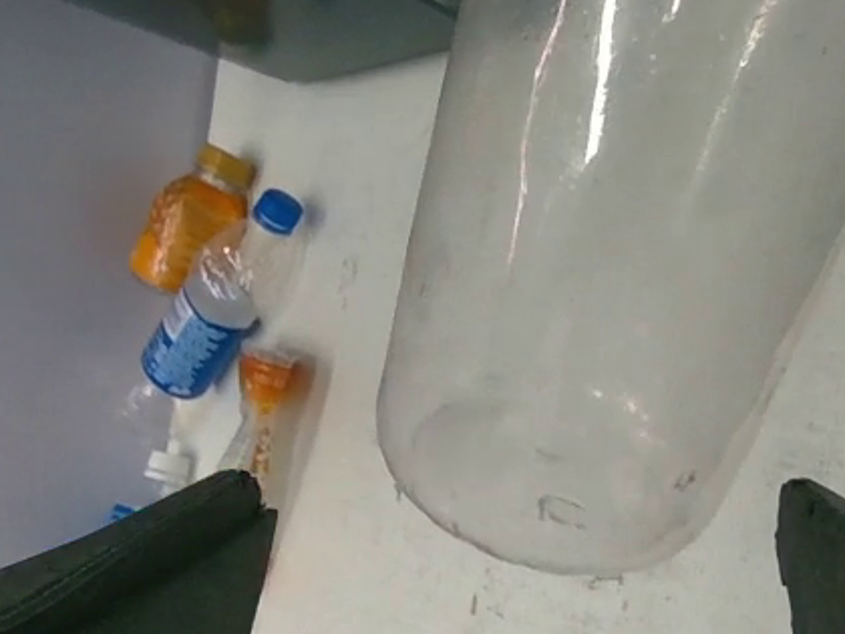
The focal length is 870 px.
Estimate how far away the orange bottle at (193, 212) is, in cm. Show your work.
True size: about 11.9 cm
Edges: (137, 276), (241, 159)
Size in the image = sqrt((241 - 137)^2 + (276 - 159)^2) = 157 px
Distance from the camera = focal length * true size / size in the image = 870 * 11.9 / 157 = 65.9 cm
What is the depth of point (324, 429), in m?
0.599
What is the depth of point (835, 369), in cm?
38.9
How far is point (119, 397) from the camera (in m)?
0.684
